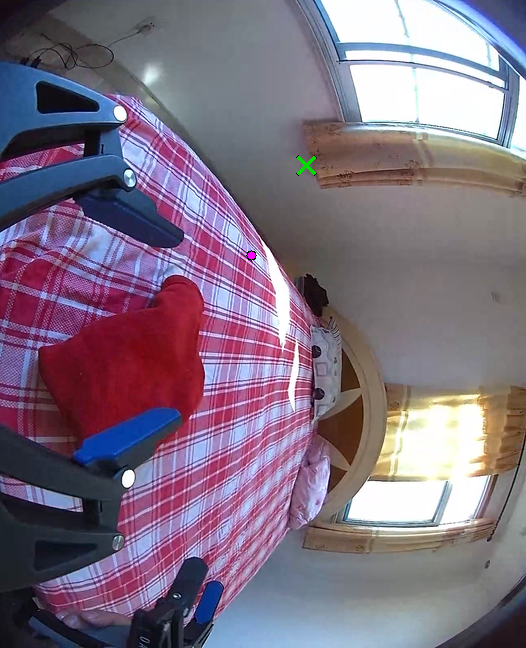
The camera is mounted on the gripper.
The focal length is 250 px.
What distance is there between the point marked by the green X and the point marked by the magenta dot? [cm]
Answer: about 89.0 cm
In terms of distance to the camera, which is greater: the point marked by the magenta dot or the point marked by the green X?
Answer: the point marked by the green X
